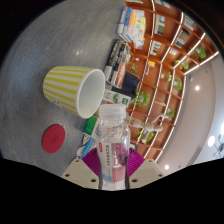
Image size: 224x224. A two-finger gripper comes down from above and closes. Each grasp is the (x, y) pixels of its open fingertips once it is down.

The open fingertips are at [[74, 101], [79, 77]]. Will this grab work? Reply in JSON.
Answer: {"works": false, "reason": "too_narrow"}

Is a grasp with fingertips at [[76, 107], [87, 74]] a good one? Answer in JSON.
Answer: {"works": false, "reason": "too_narrow"}

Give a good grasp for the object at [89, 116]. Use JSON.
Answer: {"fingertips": [[72, 116], [87, 65]]}

